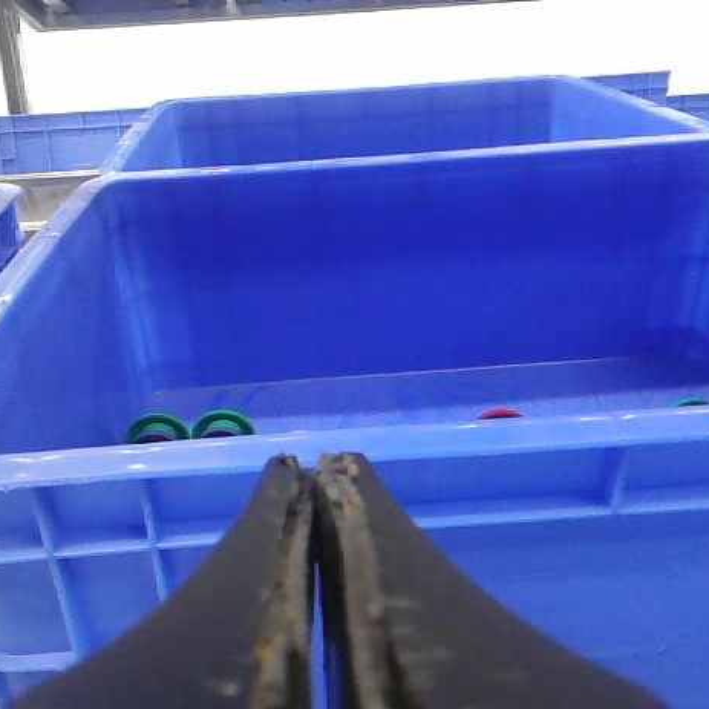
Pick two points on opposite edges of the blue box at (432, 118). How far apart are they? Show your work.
Physical size: about 42.6 cm
Edge pixels: (122, 138), (651, 104)
Size in the image = sqrt((651 - 122)^2 + (138 - 104)^2) = 530 px
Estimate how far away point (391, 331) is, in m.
0.535
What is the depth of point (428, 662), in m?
0.062
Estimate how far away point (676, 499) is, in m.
0.218
